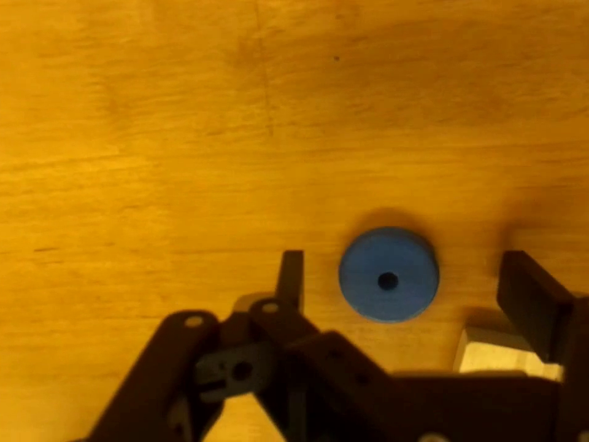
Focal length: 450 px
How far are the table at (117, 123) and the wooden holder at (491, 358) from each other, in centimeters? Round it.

They're about 17 cm apart.

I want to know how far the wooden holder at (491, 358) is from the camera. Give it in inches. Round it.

Its depth is about 6 in.

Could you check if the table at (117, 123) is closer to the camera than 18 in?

yep

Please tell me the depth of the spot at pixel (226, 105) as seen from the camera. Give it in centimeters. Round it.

Roughly 17 cm from the viewpoint.

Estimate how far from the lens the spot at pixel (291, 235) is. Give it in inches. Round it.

Somewhere near 7 in.

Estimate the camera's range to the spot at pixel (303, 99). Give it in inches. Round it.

Around 6 in.

